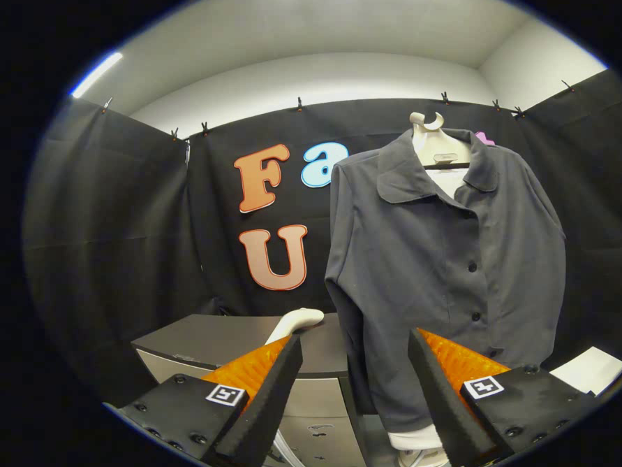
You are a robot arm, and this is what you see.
Pixel (201, 292) is at a depth of 1056 mm.
The distance from the camera to the dark grey button-up jacket at (444, 261) is 296 mm.
The depth of the white garment steamer handle at (296, 321) is 488 mm.
The z-distance from the camera to pixel (499, 266) is 267 mm.
Of the pair pixel (297, 396) and the grey cabinet at (214, 342), the one farther out is the grey cabinet at (214, 342).
From the viewpoint of this photo, pixel (391, 78) is 1094 mm away.
The segment joining the white garment steamer handle at (296, 321) and the dark grey button-up jacket at (444, 261) has a length of 355 mm.
